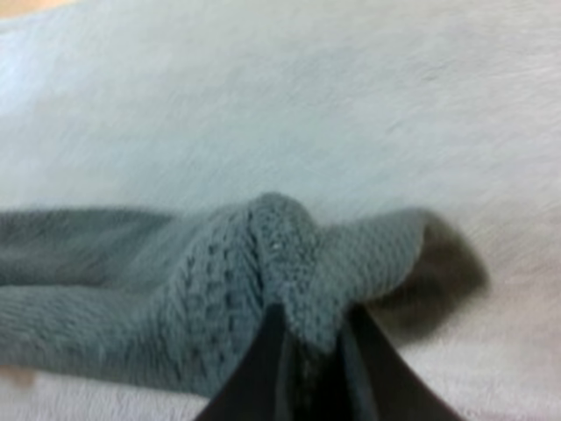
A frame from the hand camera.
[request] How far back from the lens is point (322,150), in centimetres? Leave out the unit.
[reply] 45.9
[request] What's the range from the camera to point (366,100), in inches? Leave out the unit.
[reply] 17.9
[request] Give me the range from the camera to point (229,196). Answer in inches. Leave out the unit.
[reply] 19.1
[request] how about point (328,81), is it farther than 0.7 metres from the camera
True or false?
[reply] false
